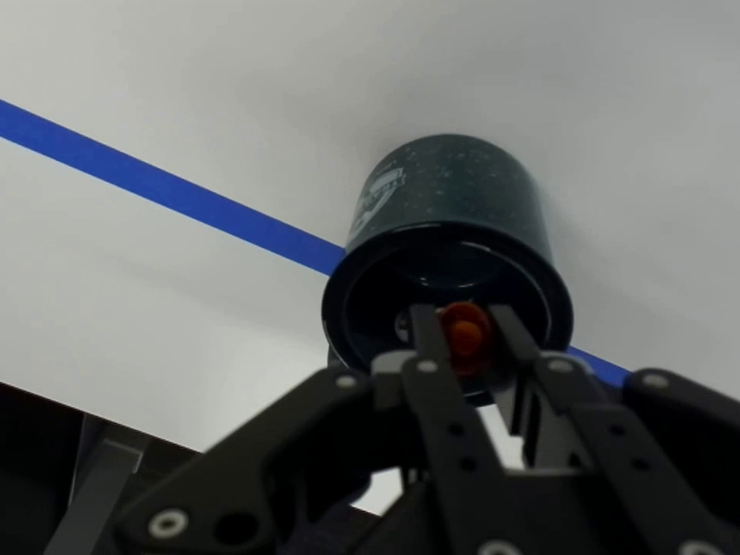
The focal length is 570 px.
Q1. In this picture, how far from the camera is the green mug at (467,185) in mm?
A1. 226 millimeters

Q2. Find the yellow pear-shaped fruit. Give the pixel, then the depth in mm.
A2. not in frame

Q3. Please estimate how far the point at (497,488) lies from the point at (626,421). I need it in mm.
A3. 33 millimeters

